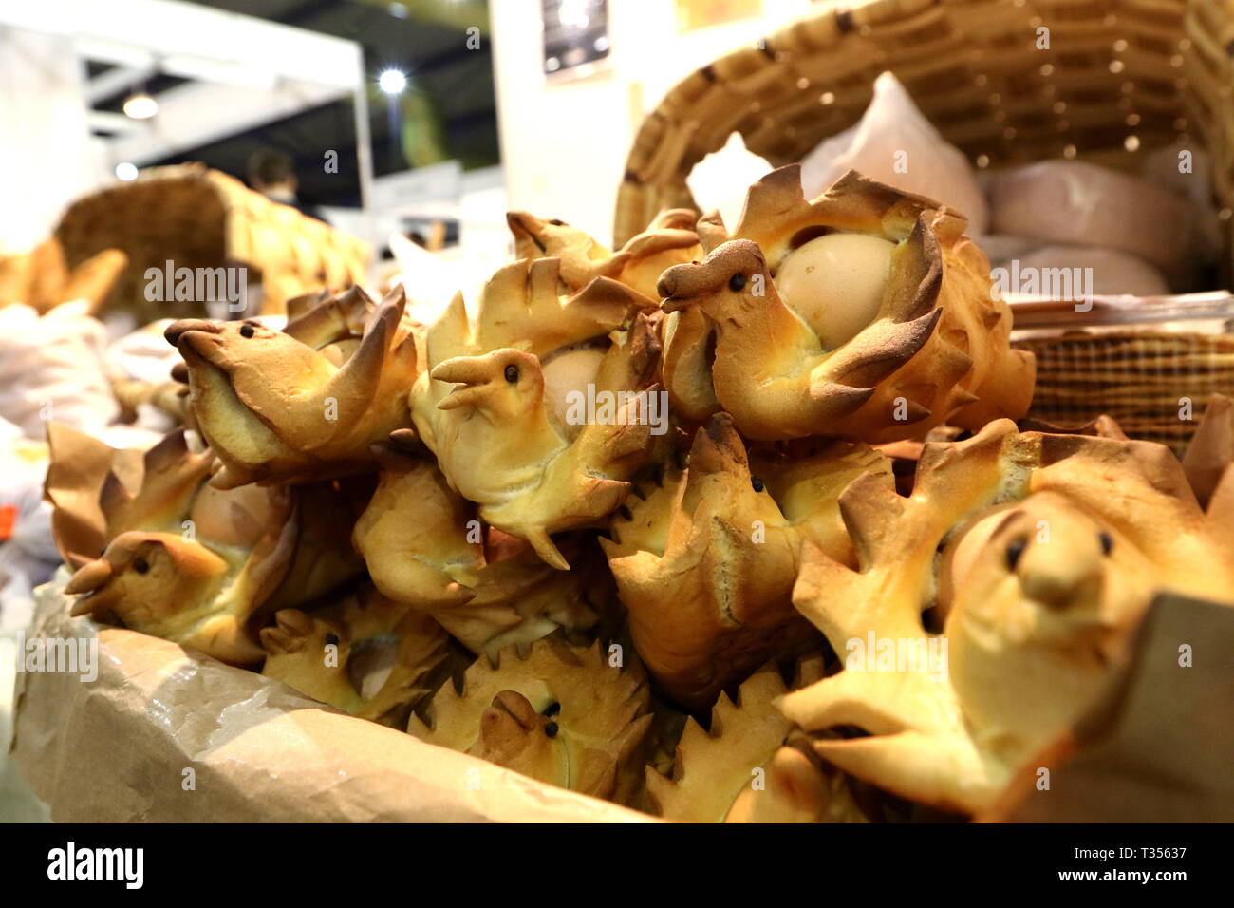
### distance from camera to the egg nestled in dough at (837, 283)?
52.1 cm

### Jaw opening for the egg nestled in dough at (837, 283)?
4.6 cm

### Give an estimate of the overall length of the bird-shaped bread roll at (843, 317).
15.0 cm

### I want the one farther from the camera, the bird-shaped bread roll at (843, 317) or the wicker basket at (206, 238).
the wicker basket

